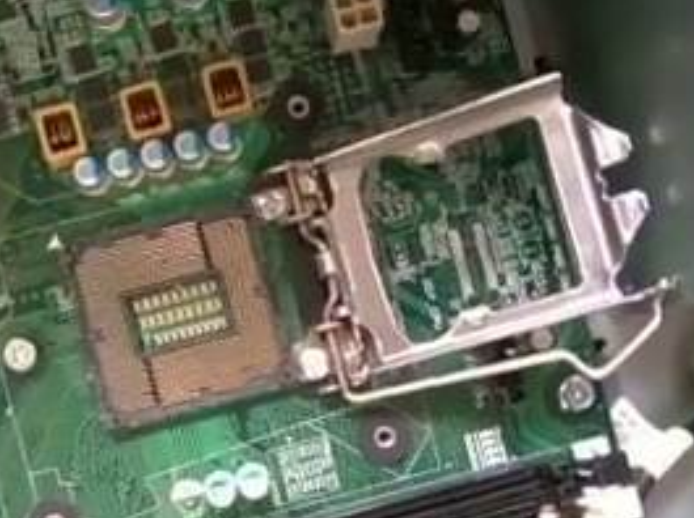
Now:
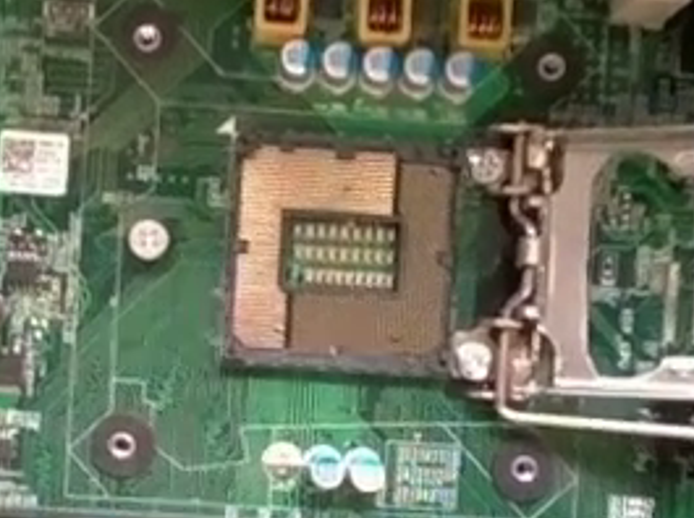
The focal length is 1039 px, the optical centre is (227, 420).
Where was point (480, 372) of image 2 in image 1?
[323, 371]
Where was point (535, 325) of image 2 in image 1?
[351, 320]
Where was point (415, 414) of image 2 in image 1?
[281, 422]
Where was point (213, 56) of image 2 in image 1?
[24, 190]
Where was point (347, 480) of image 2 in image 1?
[239, 494]
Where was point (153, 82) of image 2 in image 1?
out of view
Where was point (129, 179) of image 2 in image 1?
out of view
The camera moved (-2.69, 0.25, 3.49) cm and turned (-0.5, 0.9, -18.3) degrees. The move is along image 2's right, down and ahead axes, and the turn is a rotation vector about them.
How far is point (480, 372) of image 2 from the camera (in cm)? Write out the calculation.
Match in image 1: (323, 371)
Lens distortion: small
Corrected for the turn = (323, 371) rotated by (0.5, -0.9, 18.3) degrees = (319, 392)
Parallax in x = 319 - 480 = -161 px
Pixels from centre = 319 - 227 = 92 px
Depth = (focal length * move right - pixels from centre * move ahead) / parallax = (1039 * (-2.69) - 92 * 3.49) / (-161) = (-2794.91 - 321.08) / (-161) = -3115.99 / (-161) = 19.4 cm
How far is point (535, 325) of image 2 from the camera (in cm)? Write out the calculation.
Match in image 1: (351, 320)
Lens distortion: small
Corrected for the turn = (351, 320) rotated by (0.5, -0.9, 18.3) degrees = (361, 353)
Parallax in x = 361 - 535 = -174 px
Pixels from centre = 361 - 227 = 134 px
Depth = (focal length * move right - pixels from centre * move ahead) / parallax = (1039 * (-2.69) - 134 * 3.49) / (-174) = (-2794.91 - 467.66) / (-174) = -3262.57 / (-174) = 18.8 cm
